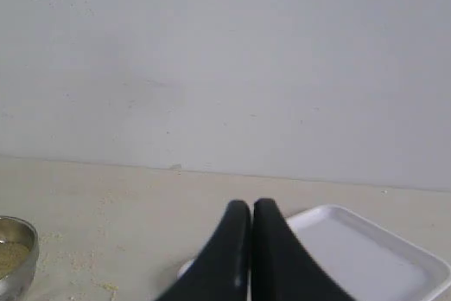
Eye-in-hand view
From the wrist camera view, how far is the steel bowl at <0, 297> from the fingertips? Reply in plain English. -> Distance from the fingertips to the steel bowl at <0, 297>: 351 millimetres.
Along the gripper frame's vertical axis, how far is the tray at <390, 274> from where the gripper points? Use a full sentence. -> Relative to where the jaws point in the wrist view, the tray at <390, 274> is 265 millimetres down.
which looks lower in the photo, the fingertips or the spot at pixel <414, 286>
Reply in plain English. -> In the photo, the spot at pixel <414, 286> appears lower than the fingertips.
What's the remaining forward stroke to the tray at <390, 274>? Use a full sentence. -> The forward offset of the tray at <390, 274> from the gripper's fingertips along the tool axis is 289 millimetres.
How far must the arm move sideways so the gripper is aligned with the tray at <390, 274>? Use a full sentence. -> The left/right gap between the gripper fingers and the tray at <390, 274> measures 157 millimetres right.
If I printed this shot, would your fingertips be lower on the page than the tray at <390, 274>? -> No.
